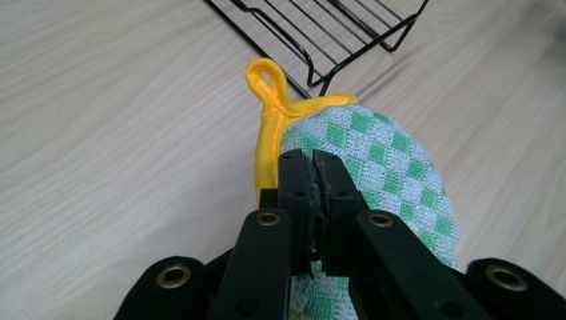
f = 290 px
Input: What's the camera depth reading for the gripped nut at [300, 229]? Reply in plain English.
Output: I can't spot any gripped nut.
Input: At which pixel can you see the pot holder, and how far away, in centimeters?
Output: [387, 166], 13.6 centimeters
